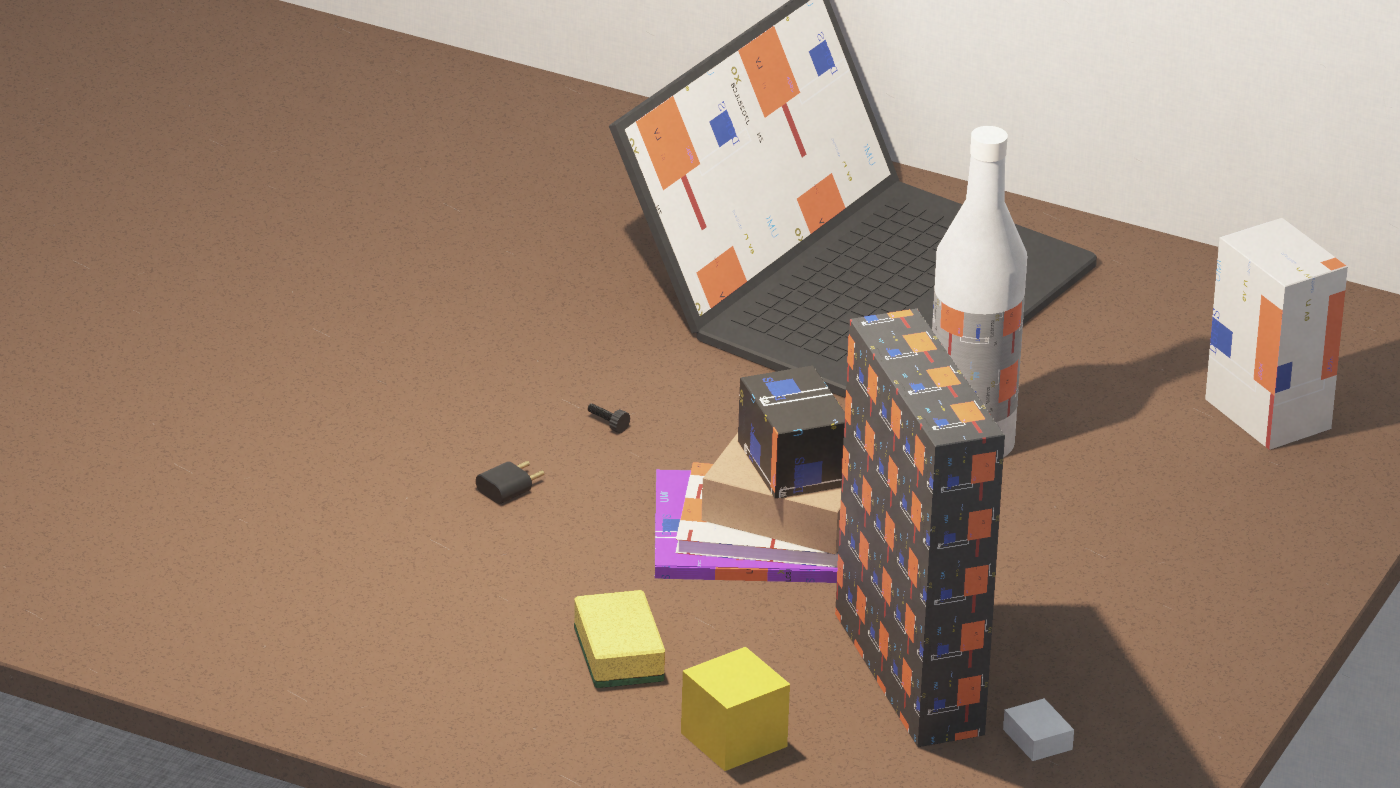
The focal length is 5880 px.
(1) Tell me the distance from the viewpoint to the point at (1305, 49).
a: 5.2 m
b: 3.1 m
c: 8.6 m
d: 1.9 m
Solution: a: 5.2 m
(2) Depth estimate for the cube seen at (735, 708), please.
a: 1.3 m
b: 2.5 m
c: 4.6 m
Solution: c: 4.6 m
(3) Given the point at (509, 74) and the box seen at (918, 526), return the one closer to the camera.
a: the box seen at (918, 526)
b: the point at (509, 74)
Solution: a: the box seen at (918, 526)
